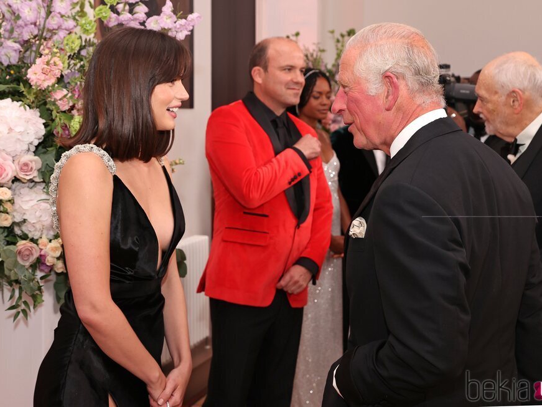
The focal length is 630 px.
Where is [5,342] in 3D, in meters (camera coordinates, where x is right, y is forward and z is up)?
(-0.84, 1.99, -0.44)

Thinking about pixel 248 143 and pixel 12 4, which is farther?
pixel 248 143

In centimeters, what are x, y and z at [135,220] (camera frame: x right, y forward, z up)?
(-34, 156, -4)

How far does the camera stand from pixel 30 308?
196 cm

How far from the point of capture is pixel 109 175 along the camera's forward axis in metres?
1.49

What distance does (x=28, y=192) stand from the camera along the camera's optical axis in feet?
6.09

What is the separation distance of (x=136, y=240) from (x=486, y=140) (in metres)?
1.19

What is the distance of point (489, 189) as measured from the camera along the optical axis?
3.99ft

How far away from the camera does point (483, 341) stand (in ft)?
4.12

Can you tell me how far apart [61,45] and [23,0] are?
0.16 m

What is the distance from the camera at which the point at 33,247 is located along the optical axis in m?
1.83

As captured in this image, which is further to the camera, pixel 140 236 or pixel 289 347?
pixel 289 347

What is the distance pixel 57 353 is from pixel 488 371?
3.36ft

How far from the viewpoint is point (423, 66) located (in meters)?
1.27

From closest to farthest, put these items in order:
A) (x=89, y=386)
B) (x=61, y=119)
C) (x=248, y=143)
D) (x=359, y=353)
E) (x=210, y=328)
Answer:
(x=359, y=353), (x=89, y=386), (x=61, y=119), (x=248, y=143), (x=210, y=328)

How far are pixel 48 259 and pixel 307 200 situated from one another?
1089 millimetres

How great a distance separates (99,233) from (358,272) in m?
0.60

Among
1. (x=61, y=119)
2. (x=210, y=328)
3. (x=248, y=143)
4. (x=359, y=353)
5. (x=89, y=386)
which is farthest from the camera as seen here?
(x=210, y=328)

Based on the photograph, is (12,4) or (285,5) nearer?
(12,4)

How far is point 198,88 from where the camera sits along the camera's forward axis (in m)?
3.57

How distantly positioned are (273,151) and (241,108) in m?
0.22

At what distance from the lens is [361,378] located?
1.21 metres

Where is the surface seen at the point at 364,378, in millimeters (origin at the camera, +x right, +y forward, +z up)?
(181, 1204, -336)
